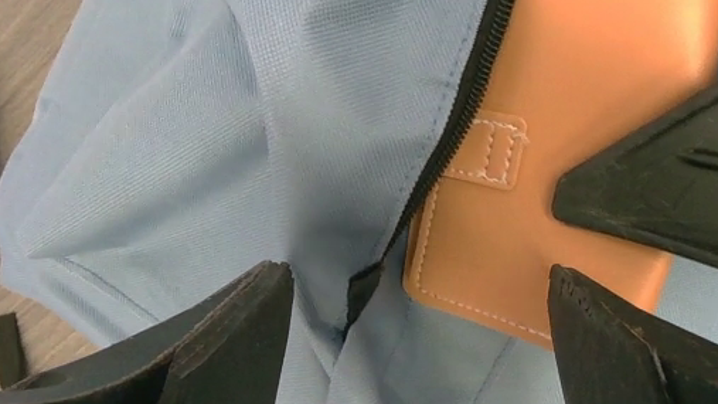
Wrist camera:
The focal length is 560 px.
[request] If the gripper is at the image centre, which way, left or right, must it move in the image to get away from the tan leather wallet?
[reply] Left
[request] From the camera's view, if a tape measure were pulled out from the gripper to reach the tan leather wallet, which way would it extend, right or left?
[reply] Right
